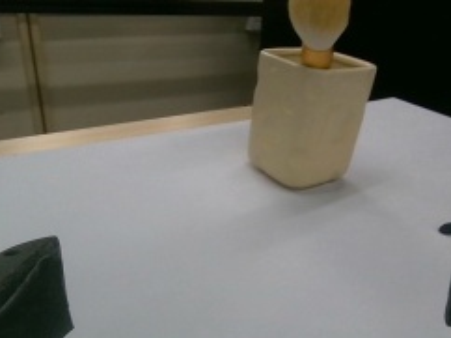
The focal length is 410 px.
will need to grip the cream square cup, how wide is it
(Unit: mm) About 98mm.
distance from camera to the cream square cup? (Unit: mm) Somewhere near 321mm.
